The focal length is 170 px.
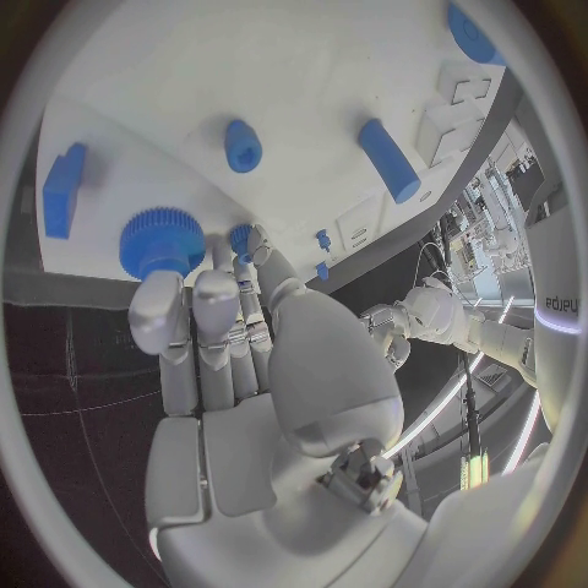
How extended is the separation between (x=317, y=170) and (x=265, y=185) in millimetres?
35

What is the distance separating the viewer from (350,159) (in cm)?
9.2

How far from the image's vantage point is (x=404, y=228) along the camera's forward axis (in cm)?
31.3

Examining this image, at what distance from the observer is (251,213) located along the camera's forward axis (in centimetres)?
11.6

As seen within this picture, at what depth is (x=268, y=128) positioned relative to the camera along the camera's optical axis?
0.189ft

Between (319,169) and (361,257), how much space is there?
347mm

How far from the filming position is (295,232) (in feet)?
0.534

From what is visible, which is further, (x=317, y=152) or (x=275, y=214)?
(x=275, y=214)

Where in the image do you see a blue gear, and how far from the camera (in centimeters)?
(162, 240), 7.9 centimeters

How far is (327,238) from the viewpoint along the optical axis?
0.183m

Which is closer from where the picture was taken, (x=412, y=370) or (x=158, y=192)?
(x=158, y=192)

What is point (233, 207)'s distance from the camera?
104 mm

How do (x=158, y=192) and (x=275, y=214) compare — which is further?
(x=275, y=214)

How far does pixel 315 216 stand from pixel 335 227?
0.050 meters

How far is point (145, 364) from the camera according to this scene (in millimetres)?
473

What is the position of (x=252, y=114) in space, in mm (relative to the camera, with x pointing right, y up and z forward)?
(-14, 56, 49)

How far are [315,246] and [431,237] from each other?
806mm

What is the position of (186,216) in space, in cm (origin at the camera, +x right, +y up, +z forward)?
(-6.3, 3.8, 8.7)
